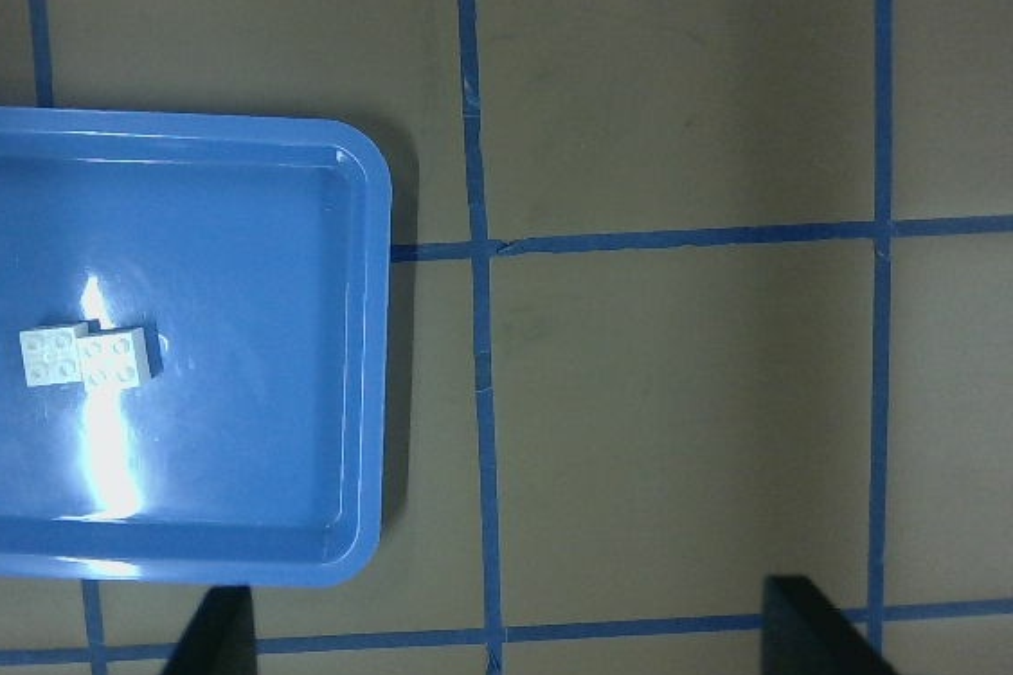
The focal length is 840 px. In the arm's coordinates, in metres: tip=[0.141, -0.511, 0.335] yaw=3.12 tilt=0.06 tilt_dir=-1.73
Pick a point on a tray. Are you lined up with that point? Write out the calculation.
Tray: pixel (222, 225)
Spot straight below the gripper: (458, 366)
Error right in the image ≈ -0.136 m
Error up in the image ≈ 0.087 m
Image right, in the arm's axes = (cos(yaw), sin(yaw)) = (cos(3.12), sin(3.12)) = (-1.000, 0.022)
Image up, in the arm's axes = (-sin(yaw), cos(yaw)) = (-0.022, -1.000)
Move = error right · image right + error up · image up = -0.136 · (-1.000, 0.022) + 0.087 · (-0.022, -1.000) = (0.134, -0.090) m
Target = tip + move = (0.141, -0.511) + (0.134, -0.090) = (0.275, -0.601) m
Length of the move = √(0.134² + (-0.090)²) = 0.161 m
Lined up (within 0.02 m)? 0.161 ≥ 0.02, so no
